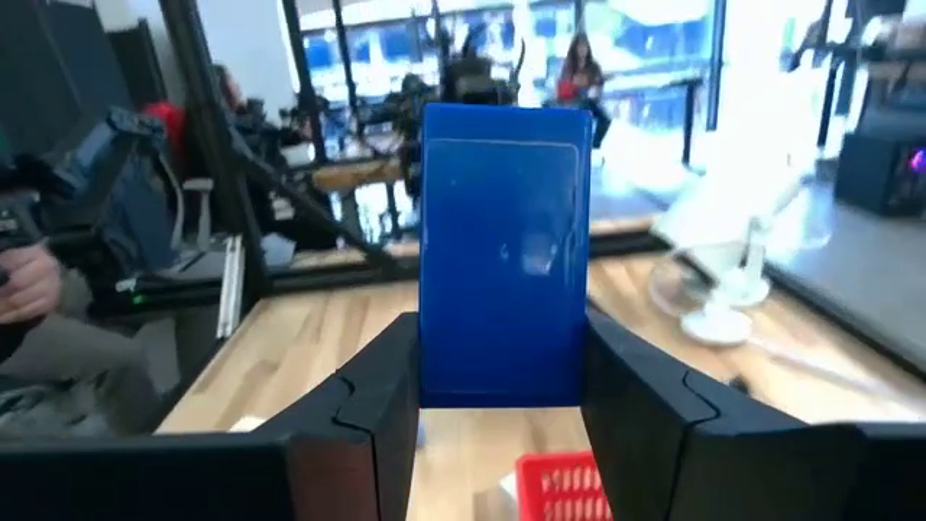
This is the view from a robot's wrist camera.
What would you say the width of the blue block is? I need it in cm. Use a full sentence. The true width of the blue block is 3.6cm.
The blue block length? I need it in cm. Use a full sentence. End to end, the blue block spans about 6.4cm.
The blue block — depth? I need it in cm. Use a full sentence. The scene depth at the blue block is 10.1cm.
